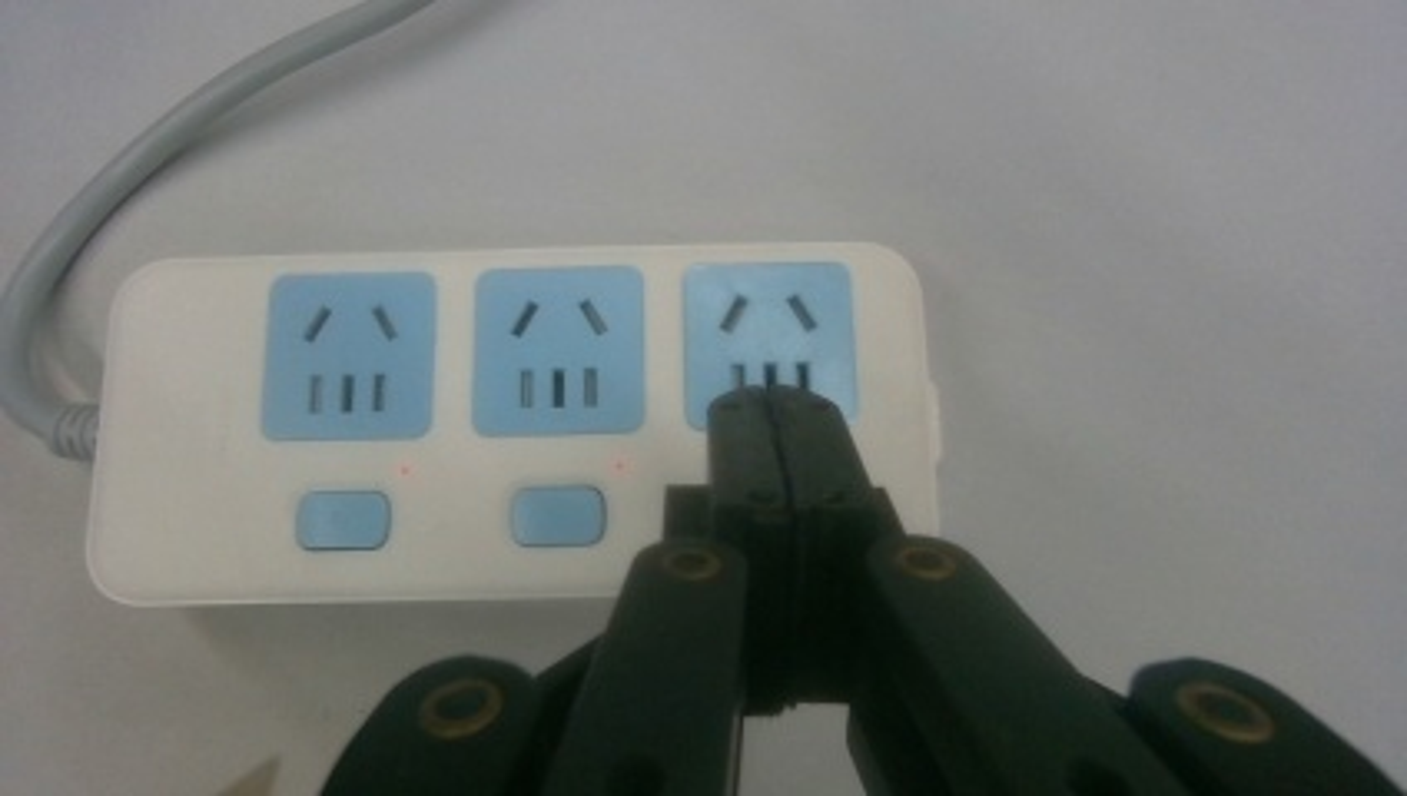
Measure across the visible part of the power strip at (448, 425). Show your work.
True size ≈ 16.5 cm
Edges: (104, 433), (937, 414)
Apparent size = √((937 - 104)² + (433 - 414)²) = 833 px
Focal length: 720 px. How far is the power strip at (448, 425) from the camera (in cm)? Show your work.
Distance from the camera = focal length · true size / apparent size = 720 · 16.5 / 833 = 14.3 cm
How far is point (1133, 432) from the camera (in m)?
0.173
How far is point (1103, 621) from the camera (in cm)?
16.7
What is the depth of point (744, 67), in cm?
18.7
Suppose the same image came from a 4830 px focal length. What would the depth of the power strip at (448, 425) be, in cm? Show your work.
Distance from the camera = focal length · true size / apparent size = 4830 · 16.5 / 833 = 95.7 cm
